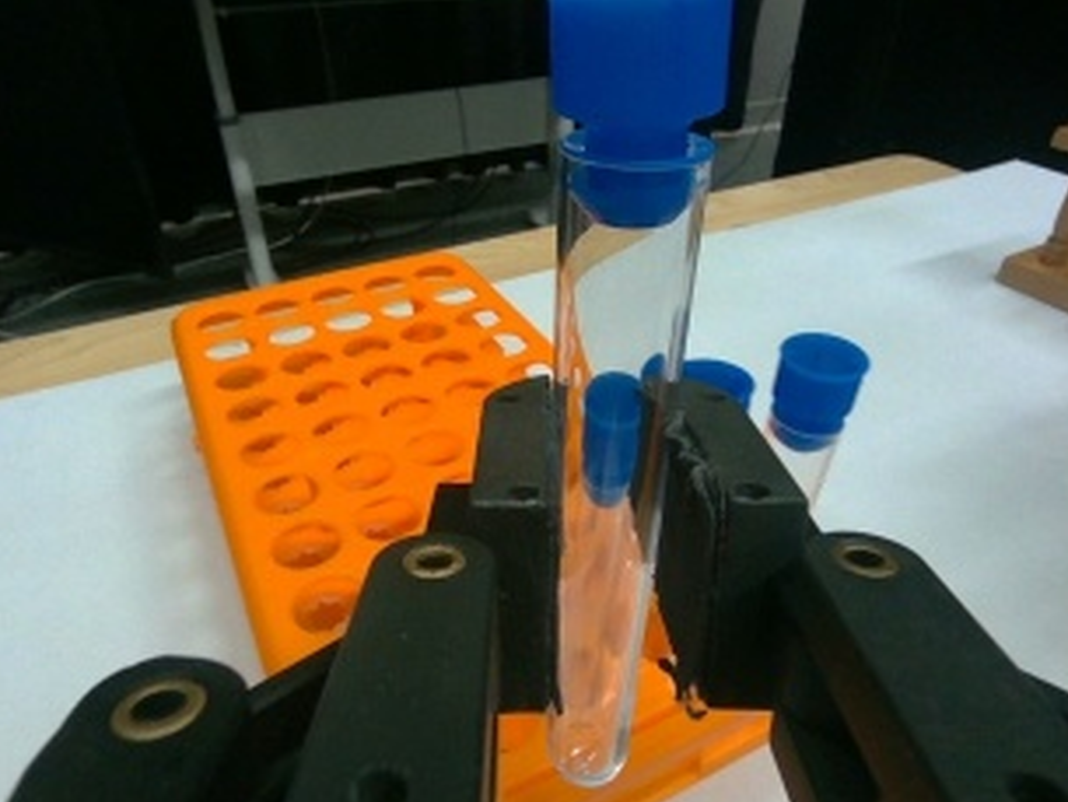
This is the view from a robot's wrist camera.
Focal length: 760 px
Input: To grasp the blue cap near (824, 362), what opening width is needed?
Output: 1.4 centimetres
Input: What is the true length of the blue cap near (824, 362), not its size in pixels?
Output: 2.3 centimetres
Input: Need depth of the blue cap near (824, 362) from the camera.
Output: 14.2 centimetres
